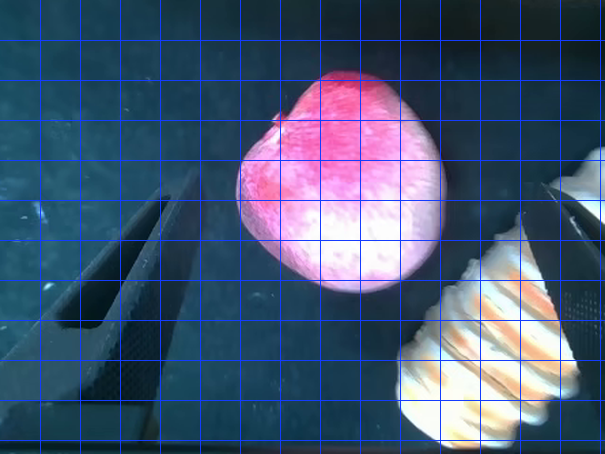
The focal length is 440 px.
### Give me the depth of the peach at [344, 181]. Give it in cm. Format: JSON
{"estimate_cm": 12.1}

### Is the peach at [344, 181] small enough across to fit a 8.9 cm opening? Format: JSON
{"estimate": true}

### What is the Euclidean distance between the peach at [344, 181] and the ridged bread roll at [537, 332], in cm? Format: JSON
{"estimate_cm": 9.7}

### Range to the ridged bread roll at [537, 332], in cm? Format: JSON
{"estimate_cm": 16.0}

